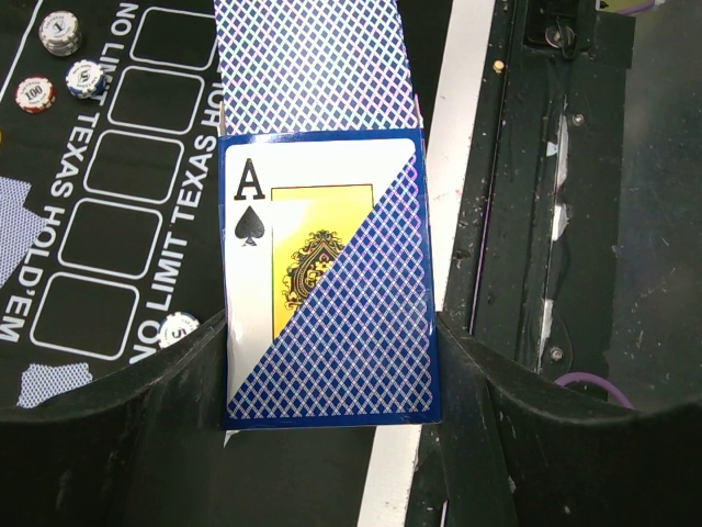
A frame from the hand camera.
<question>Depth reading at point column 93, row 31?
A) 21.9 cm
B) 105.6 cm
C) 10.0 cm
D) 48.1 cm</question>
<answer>D</answer>
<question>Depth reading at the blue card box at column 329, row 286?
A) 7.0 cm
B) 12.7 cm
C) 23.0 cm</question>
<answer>B</answer>
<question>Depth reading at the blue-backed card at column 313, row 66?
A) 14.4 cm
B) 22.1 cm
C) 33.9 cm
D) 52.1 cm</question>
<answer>A</answer>
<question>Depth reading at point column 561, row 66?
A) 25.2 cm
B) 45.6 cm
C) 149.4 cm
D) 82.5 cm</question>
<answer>B</answer>
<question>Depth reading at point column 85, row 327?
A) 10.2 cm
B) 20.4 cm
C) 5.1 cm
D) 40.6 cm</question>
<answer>D</answer>
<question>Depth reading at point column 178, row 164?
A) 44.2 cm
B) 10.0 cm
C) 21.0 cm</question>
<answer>A</answer>
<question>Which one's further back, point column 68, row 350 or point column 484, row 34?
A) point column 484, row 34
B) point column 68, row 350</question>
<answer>A</answer>
